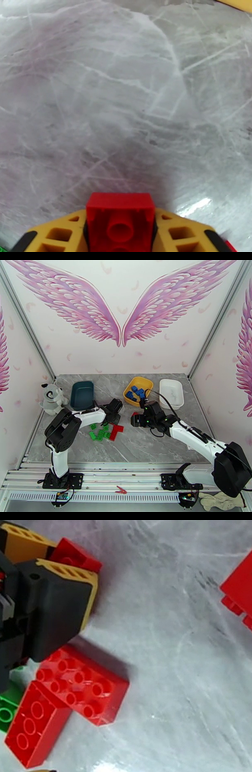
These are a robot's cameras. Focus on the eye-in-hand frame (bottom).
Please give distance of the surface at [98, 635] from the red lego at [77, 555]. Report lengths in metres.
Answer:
It's about 0.058 m.
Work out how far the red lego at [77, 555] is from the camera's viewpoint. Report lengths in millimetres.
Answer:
Somewhere near 234 mm.
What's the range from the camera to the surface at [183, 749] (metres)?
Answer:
The surface at [183, 749] sits about 0.206 m away.
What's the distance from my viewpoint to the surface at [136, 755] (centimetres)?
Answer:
Approximately 22.2 cm.
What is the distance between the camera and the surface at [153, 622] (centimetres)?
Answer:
Roughly 22.1 cm from the viewpoint.
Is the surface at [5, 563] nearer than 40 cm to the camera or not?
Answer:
yes
